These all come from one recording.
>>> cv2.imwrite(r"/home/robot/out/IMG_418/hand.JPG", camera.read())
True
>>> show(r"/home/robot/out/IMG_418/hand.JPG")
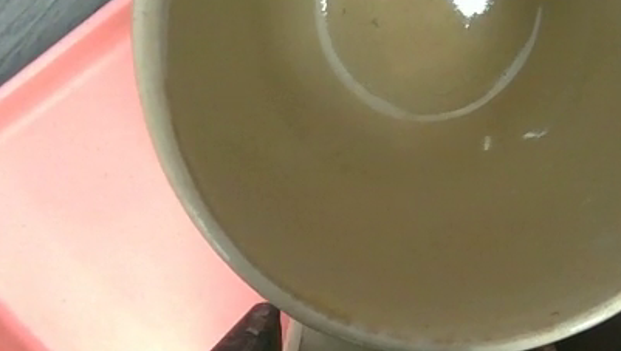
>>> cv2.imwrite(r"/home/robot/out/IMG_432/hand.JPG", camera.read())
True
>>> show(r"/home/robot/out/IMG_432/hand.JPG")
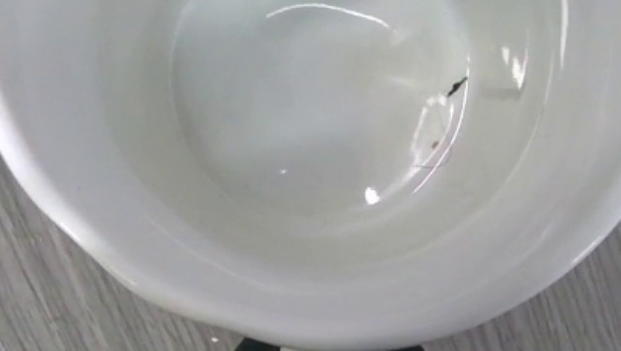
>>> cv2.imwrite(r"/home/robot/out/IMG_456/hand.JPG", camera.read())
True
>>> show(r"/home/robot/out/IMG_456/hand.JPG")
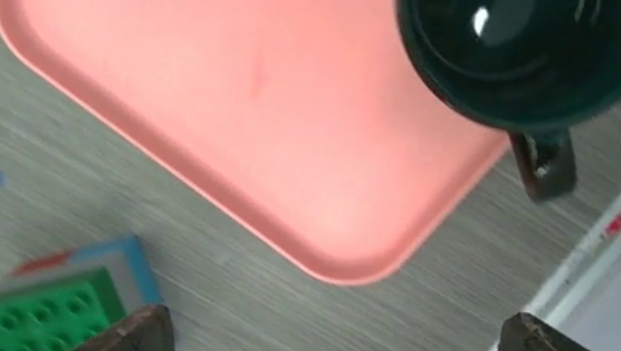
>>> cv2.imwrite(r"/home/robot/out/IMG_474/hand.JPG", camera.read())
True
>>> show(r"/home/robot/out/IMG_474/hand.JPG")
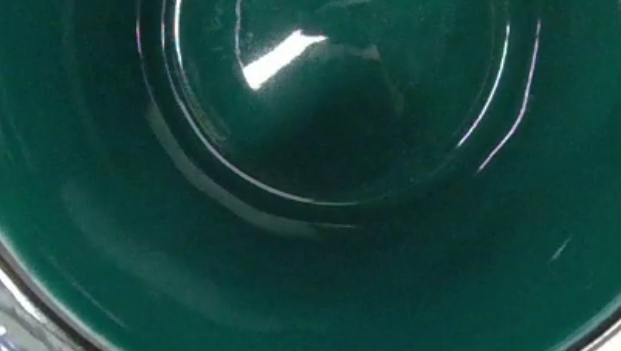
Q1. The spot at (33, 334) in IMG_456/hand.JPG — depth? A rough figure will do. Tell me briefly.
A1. Depth: 290 millimeters.

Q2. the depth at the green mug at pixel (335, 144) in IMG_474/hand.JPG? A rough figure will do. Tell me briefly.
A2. Approximately 150 millimeters.

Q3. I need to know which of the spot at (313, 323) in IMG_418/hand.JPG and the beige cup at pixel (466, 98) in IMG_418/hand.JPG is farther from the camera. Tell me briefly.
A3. the beige cup at pixel (466, 98) in IMG_418/hand.JPG

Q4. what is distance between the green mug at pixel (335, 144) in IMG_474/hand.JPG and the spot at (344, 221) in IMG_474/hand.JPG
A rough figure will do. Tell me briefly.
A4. Best guess: 18 millimeters.

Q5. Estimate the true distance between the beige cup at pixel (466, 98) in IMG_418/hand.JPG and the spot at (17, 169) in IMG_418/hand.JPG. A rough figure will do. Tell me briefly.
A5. Close to 129 millimeters.

